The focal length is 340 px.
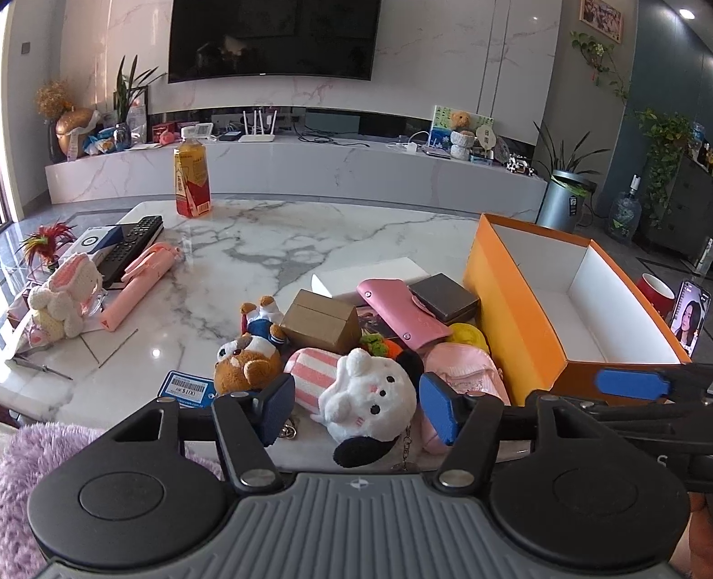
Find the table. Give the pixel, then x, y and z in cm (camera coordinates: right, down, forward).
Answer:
(267, 241), at (-13.7, -7.4, 51.9)

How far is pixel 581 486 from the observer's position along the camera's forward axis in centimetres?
4.8

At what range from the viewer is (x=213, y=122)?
1.822 metres

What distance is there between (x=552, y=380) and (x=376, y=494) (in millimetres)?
221

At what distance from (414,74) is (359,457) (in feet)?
7.142

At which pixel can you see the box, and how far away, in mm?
[516, 305], 304 mm

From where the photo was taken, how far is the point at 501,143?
81.78 inches

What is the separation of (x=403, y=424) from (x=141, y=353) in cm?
26.3

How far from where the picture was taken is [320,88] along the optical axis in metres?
1.813

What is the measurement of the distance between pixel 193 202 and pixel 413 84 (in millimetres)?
1834

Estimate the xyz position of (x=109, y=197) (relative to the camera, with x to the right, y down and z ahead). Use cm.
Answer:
(-159.3, -59.4, 174.3)

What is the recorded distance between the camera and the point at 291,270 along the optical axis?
459 mm

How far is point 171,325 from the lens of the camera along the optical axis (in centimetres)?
34.0

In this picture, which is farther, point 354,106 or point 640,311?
point 354,106

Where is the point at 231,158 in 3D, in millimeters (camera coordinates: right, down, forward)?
(-714, -744, 1772)

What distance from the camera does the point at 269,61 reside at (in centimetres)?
160.3

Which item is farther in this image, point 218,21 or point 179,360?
point 218,21

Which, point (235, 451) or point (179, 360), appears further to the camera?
point (179, 360)

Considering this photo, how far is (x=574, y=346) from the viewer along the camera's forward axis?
15.64 inches
